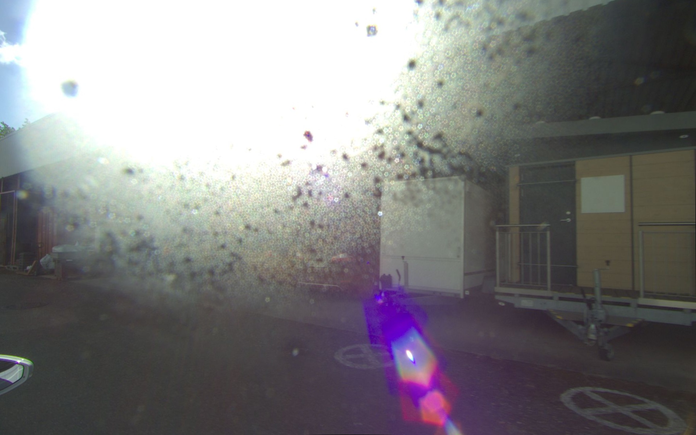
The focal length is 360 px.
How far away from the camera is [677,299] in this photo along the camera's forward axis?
4.56 meters

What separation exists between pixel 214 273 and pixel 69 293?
5.04m

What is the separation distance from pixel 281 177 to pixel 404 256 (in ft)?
41.9

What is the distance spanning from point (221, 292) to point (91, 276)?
245 inches

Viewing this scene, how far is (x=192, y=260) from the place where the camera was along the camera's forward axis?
37.6 feet

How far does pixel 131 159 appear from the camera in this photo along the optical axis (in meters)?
18.5

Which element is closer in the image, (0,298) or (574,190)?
(574,190)

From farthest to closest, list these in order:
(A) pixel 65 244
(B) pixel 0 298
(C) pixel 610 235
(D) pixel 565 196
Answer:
(A) pixel 65 244, (B) pixel 0 298, (D) pixel 565 196, (C) pixel 610 235

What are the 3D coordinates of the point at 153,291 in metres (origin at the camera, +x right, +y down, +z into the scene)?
(-4.94, 1.64, 9.02)

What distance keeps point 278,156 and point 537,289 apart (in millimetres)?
13028

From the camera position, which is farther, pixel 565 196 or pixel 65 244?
pixel 65 244

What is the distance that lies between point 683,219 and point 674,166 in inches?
28.3

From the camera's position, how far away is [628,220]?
5.34 m

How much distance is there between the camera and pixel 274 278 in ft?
39.0

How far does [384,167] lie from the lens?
1675cm

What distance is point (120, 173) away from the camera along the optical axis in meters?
21.8

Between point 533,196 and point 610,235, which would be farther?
point 533,196

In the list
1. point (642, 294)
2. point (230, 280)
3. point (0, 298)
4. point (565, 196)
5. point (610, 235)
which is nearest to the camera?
point (642, 294)

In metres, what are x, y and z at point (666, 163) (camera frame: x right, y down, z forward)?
(4.57, -0.84, 5.11)

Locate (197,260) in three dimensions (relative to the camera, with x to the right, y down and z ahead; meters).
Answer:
(-4.79, 1.11, 11.30)

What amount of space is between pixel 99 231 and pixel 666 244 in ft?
53.0

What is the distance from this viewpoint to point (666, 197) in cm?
512

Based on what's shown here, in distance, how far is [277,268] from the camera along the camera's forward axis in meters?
10.0
